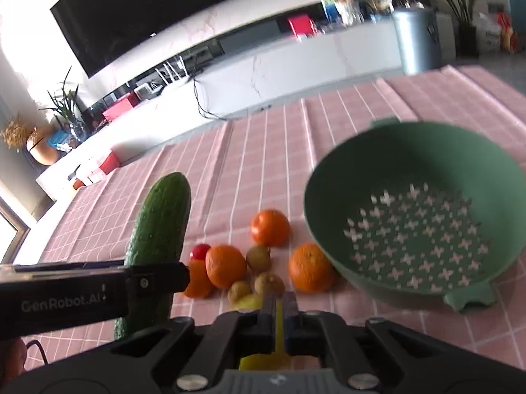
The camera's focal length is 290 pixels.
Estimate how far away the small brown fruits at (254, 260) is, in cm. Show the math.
Actual size: about 2.5 cm
Opposite edges: (246, 262), (270, 257)
Size in the image = sqrt((270 - 246)^2 + (262 - 257)^2) = 25 px
Distance = focal length * actual size / size in the image = 290 * 2.5 / 25 = 29.0 cm
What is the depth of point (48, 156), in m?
1.804
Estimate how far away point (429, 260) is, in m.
0.251
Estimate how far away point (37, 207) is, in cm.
207.6
